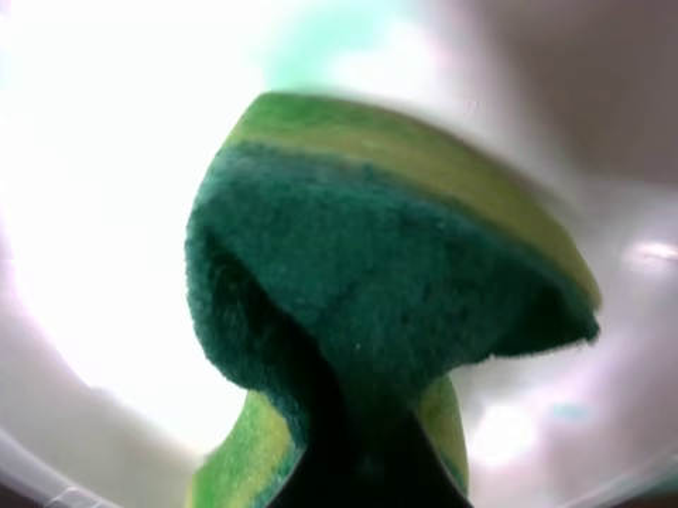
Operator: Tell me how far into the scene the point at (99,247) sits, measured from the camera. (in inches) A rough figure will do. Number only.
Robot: 4
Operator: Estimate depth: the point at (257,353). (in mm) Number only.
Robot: 93
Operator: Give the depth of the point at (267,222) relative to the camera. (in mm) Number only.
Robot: 84
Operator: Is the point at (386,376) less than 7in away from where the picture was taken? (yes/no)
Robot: yes
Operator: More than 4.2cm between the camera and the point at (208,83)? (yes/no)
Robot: yes
